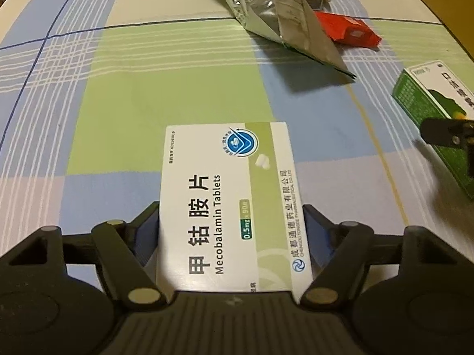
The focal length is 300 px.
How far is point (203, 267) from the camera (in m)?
0.123
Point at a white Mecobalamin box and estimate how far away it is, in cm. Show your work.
Location: (231, 202)
Opposite edges: (159, 210), (301, 205)
Span in pixels = sqrt((301 - 159)^2 + (210 - 205)^2) = 142 px
True span ≈ 6.8 cm
Distance = focal length * true span / span in pixels = 300 * 6.8 / 142 = 14.4 cm
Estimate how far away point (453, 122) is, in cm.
15.5
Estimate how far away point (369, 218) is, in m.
0.169
